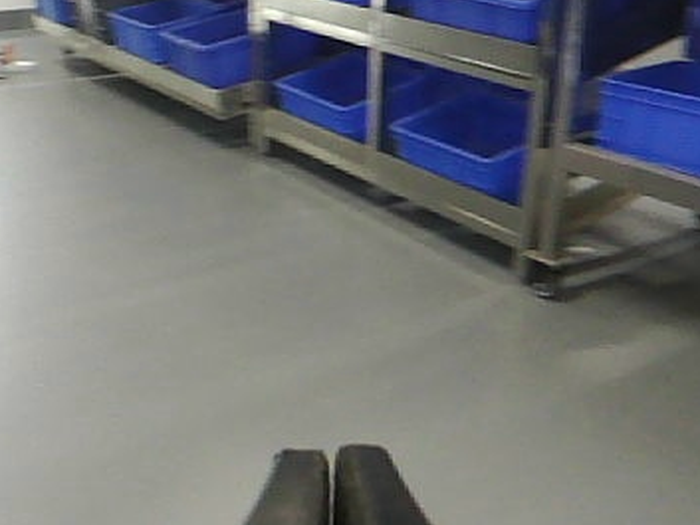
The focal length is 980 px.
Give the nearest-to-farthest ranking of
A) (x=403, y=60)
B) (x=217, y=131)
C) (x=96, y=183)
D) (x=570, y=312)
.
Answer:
(x=570, y=312) < (x=403, y=60) < (x=96, y=183) < (x=217, y=131)

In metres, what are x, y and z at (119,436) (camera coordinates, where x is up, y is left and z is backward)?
(-0.335, 0.440, -1.872)

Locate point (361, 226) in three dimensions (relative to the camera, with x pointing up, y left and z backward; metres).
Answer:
(0.105, -0.035, -2.878)

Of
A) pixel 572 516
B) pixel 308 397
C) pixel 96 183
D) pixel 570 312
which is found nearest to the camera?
pixel 572 516

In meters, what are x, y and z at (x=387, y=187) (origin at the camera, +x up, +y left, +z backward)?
(0.226, -0.113, -2.937)

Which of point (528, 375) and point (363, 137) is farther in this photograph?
point (363, 137)

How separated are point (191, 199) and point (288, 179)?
0.35 metres

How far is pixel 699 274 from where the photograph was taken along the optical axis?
259.4 cm

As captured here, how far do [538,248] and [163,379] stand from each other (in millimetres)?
987

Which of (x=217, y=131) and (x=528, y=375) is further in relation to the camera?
(x=217, y=131)

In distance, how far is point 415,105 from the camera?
3.02 metres

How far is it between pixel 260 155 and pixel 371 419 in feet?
5.64

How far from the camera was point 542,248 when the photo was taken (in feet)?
8.00

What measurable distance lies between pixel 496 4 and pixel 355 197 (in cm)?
86.5

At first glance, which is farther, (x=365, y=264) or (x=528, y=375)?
(x=365, y=264)

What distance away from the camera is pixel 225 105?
3438 millimetres

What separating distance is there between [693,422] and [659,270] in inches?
29.85

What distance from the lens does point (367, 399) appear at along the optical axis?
2.00 metres

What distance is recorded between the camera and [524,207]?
2.46m

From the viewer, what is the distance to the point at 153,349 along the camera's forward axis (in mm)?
2194

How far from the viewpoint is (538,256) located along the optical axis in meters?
2.45

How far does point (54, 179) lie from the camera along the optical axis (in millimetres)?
3239
